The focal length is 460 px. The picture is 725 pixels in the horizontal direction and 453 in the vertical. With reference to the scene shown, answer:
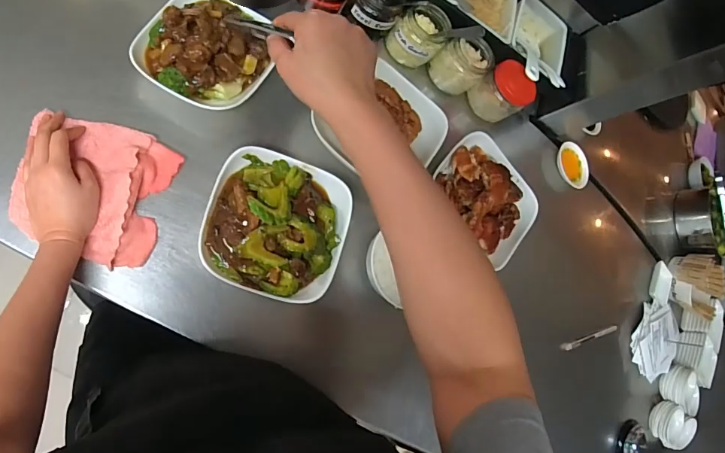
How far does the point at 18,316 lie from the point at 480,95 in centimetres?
62.5

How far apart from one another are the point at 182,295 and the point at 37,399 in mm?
207

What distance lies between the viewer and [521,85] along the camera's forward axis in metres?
0.584

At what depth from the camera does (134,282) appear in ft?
1.492

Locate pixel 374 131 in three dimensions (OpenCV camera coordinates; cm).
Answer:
(1.2, -7.4, 36.4)

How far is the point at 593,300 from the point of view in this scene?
0.773m

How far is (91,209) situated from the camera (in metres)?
0.418

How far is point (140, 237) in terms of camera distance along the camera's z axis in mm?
461

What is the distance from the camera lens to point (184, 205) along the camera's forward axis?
489 mm

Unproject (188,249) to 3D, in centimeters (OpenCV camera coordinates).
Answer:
(-18.9, 2.4, 48.1)

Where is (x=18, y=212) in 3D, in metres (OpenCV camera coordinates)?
(-0.360, -0.030, 0.397)

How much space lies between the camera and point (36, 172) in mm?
384

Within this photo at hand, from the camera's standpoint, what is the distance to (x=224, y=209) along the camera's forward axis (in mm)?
471

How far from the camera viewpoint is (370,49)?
39.3cm
